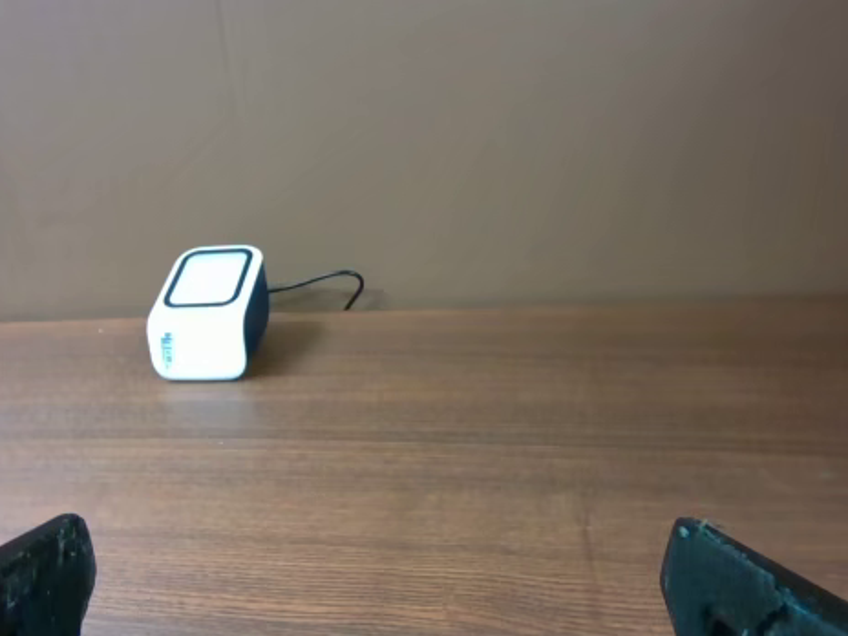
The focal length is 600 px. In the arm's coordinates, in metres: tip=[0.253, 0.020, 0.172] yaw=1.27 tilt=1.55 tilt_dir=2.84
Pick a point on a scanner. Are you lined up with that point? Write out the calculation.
Scanner: at (207, 315)
Spot straight below the gripper: below the picture
Gap right in the picture ≈ -0.158 m
Gap up in the picture ≈ 0.394 m
Picture right, in the arm's axes = (cos(yaw), sin(yaw)) = (cos(1.27), sin(1.27)) = (0.296, 0.955)
Picture up, in the arm's axes = (-sin(yaw), cos(yaw)) = (-0.955, 0.296)
Move = gap right * picture right + gap up * picture up = -0.158 * (0.296, 0.955) + 0.394 * (-0.955, 0.296) = (-0.423, -0.034) m
Target = tip + move = (0.253, 0.020) + (-0.423, -0.034) = (-0.170, -0.014) m
Length of the move = sqrt((-0.423)^2 + (-0.034)^2) = 0.424 m
Lined up (within 0.02 m)? 0.424 >= 0.02, so no
